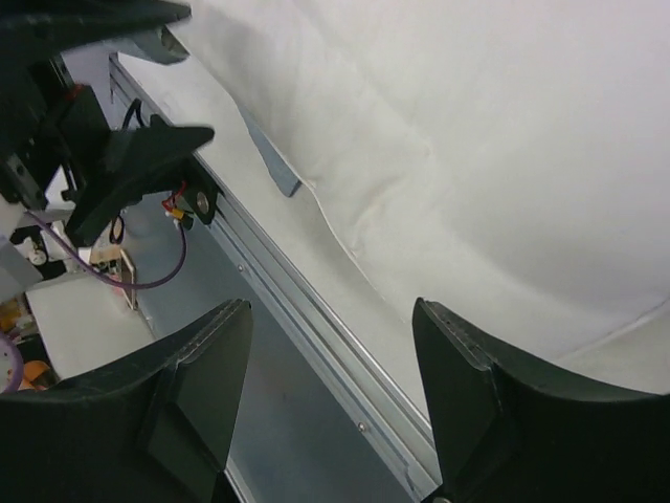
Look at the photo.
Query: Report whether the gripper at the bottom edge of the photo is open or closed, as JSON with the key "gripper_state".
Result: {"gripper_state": "open"}
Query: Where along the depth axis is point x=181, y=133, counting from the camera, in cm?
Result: 30.3
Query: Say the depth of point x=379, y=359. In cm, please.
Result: 36.8
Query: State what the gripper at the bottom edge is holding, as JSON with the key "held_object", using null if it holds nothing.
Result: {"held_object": null}
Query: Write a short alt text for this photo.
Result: Robot gripper above white fabric
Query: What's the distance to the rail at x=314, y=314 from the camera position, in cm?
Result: 42.9
